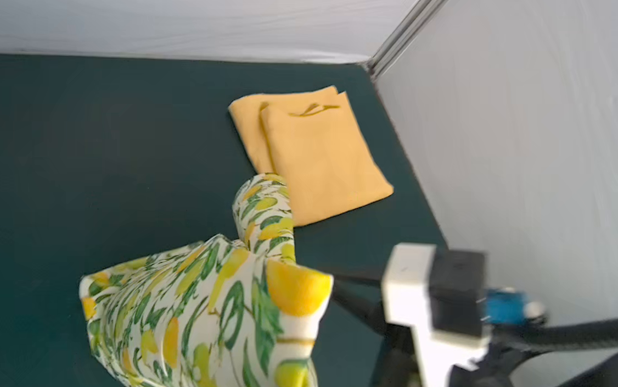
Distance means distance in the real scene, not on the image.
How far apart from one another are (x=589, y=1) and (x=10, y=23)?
75.3 cm

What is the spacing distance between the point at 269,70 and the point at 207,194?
0.898ft

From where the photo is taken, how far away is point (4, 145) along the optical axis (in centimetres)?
42.9

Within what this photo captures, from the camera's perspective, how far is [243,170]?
0.566 m

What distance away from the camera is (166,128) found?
0.537 m

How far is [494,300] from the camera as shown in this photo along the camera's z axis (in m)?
0.184

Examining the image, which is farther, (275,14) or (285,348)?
(275,14)

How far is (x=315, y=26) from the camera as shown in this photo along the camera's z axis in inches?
25.66

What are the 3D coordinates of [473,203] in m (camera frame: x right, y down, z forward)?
(0.296, 0.018, 0.690)

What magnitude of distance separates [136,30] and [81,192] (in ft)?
0.748

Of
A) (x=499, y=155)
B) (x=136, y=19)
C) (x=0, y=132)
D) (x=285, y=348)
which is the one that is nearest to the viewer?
(x=285, y=348)

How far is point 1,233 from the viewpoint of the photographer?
390mm

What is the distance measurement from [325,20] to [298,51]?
75 millimetres

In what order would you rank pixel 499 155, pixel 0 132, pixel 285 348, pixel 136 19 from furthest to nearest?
pixel 499 155 → pixel 136 19 → pixel 0 132 → pixel 285 348

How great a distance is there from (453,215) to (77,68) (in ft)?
2.195

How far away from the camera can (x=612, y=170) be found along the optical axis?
531 mm

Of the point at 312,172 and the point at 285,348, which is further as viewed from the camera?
the point at 312,172

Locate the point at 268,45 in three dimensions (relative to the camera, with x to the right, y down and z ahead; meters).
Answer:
(-0.072, -0.238, 0.653)

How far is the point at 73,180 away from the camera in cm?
44.9

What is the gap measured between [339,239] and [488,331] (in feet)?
1.388

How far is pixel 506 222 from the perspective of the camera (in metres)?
0.648

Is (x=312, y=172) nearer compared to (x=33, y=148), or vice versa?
(x=33, y=148)

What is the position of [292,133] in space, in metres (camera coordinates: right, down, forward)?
(-0.028, -0.088, 0.594)
